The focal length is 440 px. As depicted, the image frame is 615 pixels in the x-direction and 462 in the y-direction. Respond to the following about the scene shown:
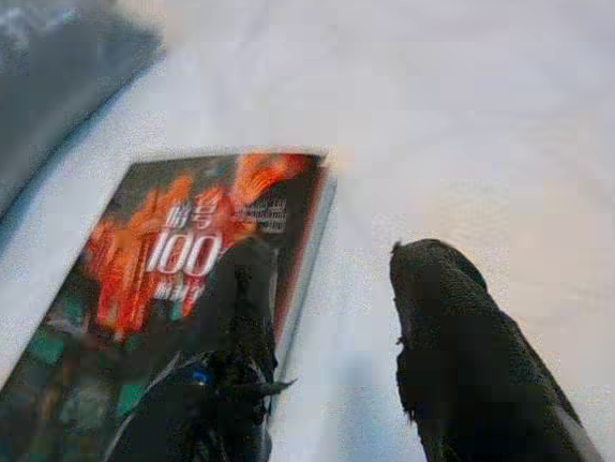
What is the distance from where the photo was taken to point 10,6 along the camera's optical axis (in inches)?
11.56

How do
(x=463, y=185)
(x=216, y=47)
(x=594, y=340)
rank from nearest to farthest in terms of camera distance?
(x=594, y=340) < (x=463, y=185) < (x=216, y=47)

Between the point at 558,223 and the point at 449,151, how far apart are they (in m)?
0.07

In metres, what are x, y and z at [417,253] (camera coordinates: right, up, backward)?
(0.023, -0.005, -0.090)

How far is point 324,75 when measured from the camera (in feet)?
0.99

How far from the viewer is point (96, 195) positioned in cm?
29.6

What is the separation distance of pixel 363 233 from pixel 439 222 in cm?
3.7

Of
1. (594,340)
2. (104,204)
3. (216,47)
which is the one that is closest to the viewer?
(594,340)

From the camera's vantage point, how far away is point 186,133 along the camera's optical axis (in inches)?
12.09

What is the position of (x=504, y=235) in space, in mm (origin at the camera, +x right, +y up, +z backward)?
(89, -2, -197)

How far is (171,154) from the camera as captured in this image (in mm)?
295

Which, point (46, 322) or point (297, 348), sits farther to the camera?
point (46, 322)

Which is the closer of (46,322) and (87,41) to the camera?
(46,322)

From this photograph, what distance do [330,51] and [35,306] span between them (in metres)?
0.26

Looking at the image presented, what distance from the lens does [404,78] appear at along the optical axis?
0.28 meters

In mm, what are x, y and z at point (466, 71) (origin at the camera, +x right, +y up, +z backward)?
(96, 97, -263)

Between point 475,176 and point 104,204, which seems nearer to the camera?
point 475,176

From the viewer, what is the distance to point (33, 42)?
302 mm

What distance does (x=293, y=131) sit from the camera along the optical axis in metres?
0.28

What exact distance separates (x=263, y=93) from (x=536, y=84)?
0.17 metres

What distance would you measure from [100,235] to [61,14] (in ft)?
0.59

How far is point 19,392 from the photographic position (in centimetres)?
22.2

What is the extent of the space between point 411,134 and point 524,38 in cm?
9.8
